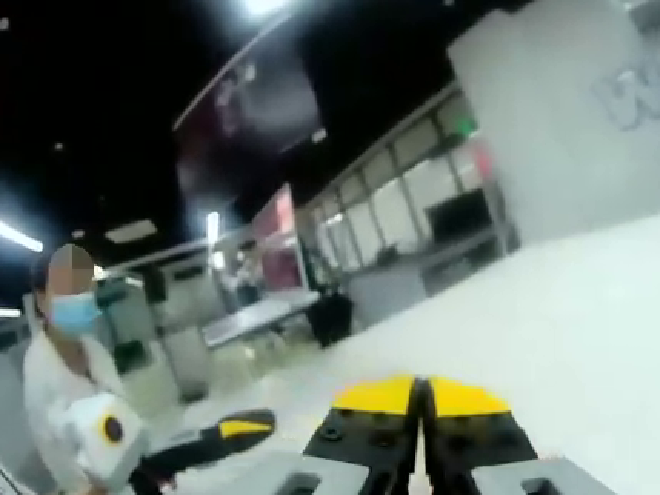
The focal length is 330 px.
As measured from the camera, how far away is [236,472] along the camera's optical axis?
306 mm

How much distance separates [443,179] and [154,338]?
14.291ft

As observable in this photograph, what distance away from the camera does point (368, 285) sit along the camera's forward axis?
9.617 feet

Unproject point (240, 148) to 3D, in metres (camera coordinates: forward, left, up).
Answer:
(0.776, 0.235, 0.242)

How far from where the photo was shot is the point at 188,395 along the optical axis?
336.2 cm

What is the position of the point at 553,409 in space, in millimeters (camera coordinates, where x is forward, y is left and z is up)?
(214, -188, -154)

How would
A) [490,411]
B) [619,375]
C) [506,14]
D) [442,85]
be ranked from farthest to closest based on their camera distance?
[442,85] > [506,14] > [619,375] > [490,411]

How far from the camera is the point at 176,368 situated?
3443 mm

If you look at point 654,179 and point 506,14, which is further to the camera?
point 506,14

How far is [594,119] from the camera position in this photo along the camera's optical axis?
195.6cm

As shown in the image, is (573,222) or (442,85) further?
(442,85)

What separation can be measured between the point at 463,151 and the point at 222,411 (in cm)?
412.4

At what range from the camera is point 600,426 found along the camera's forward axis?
0.513ft

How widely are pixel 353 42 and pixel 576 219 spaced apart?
277.1cm

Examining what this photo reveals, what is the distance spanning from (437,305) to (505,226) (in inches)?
100.24

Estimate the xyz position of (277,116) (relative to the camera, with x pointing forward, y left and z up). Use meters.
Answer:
(0.679, 0.128, 0.287)

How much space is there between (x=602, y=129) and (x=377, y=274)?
2425 mm

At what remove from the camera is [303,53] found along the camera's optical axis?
2.083 feet

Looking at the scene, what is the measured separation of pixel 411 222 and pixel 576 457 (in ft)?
15.905

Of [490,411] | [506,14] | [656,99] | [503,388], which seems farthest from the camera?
[506,14]

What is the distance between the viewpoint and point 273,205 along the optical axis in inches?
31.92

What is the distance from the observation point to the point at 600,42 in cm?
164.9

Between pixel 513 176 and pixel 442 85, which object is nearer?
pixel 513 176
